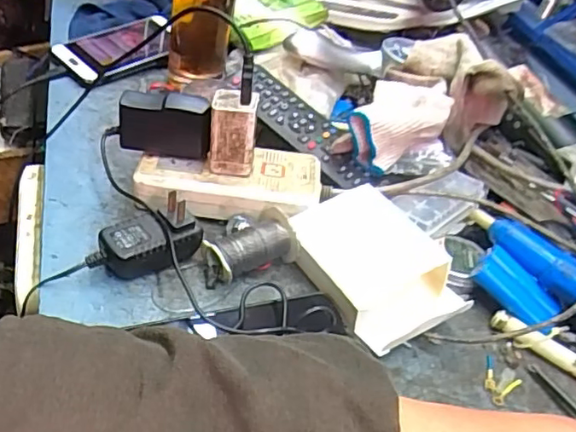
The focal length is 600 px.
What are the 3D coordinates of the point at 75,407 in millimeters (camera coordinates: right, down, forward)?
(-94, 85, 246)

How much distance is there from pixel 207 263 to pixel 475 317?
20.7 cm

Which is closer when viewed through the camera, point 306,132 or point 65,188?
point 65,188

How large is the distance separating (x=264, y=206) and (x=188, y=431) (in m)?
0.25

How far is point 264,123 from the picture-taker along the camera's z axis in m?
0.57

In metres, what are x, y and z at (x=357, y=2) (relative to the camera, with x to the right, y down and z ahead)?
(0.081, -0.263, 0.812)

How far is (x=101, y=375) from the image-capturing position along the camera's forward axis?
0.26 metres

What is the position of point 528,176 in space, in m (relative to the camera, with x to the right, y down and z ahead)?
(0.215, -0.032, 0.598)

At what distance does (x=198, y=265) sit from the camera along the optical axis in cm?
45.0

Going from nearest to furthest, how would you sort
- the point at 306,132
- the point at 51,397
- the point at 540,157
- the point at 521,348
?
the point at 51,397 → the point at 521,348 → the point at 306,132 → the point at 540,157

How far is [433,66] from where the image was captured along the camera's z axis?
590 mm

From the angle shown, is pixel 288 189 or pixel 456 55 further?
pixel 456 55

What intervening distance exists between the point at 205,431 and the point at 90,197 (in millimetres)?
288

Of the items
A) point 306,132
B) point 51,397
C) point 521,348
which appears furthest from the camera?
point 306,132

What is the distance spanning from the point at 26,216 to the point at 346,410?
0.35 meters

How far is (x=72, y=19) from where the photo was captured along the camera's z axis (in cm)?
73.0

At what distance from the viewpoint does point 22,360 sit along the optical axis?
0.26m

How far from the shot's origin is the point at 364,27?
746mm

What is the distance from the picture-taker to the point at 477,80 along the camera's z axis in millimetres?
557

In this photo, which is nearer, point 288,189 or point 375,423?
point 375,423

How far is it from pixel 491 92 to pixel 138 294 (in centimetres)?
35.1

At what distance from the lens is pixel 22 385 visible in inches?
9.73

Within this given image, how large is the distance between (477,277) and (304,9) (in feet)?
1.24
